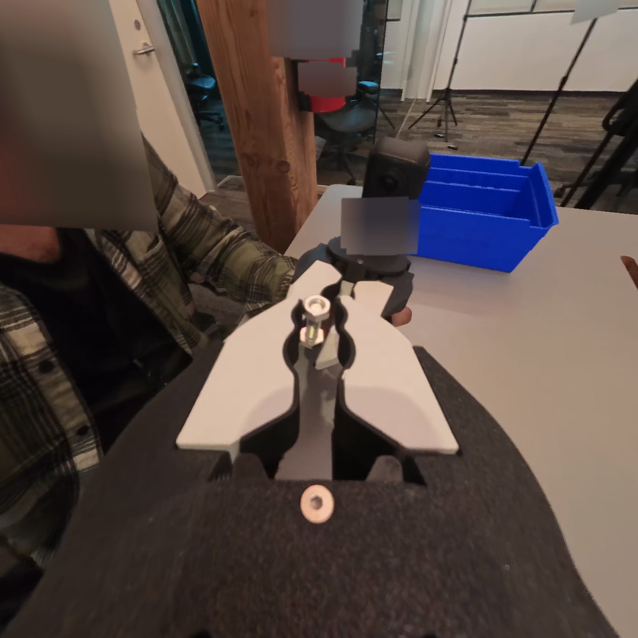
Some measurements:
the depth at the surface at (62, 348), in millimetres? Roughly 292mm
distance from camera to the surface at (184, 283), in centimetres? Roughly 44.2cm
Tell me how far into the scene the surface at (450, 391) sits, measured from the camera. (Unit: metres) Roughly 0.077m
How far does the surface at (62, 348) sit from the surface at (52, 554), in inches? Roughly 10.4in
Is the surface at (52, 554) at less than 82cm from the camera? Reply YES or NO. YES
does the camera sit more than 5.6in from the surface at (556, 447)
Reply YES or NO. YES
